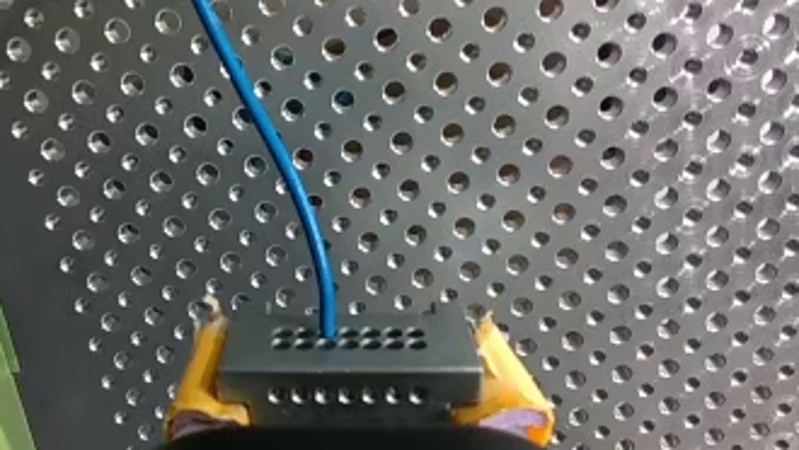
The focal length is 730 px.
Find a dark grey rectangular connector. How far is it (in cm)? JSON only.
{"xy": [386, 376], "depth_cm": 11.4}
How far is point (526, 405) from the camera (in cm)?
11.7
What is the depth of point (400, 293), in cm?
31.7
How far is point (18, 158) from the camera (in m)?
0.30
